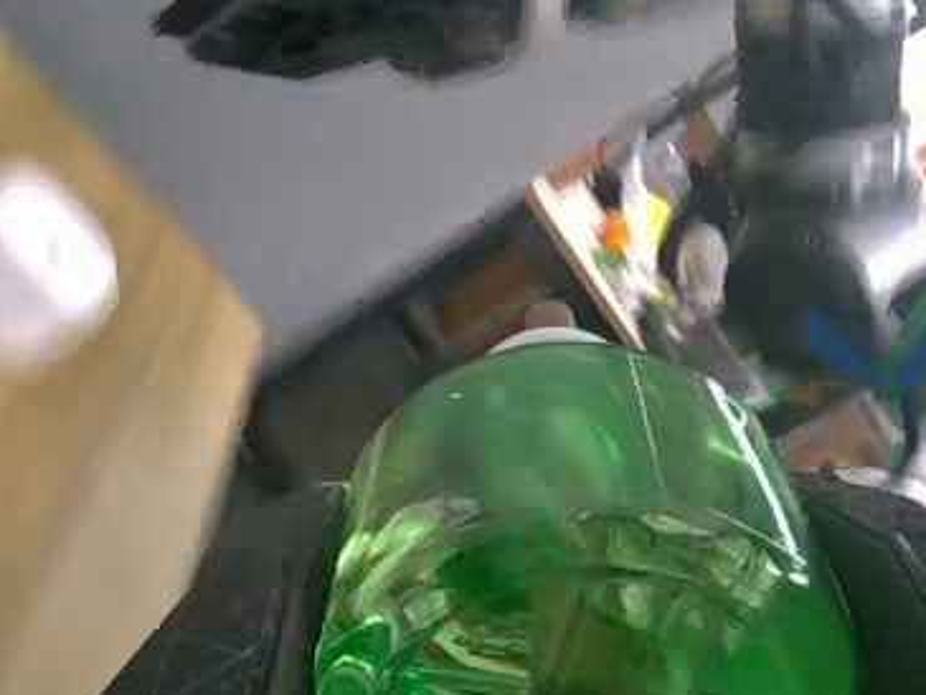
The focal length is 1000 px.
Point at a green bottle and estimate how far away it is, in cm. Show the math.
Position in the image: (589, 665)
Opposite edges: (336, 572), (854, 671)
Apparent size = sqrt((854 - 336)^2 + (671 - 572)^2) = 527 px
Actual size: about 4.0 cm
Distance from the camera = focal length * actual size / apparent size = 1000 * 4.0 / 527 = 7.6 cm
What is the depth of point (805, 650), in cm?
7.4
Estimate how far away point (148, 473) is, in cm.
42.3
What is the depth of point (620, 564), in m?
0.07
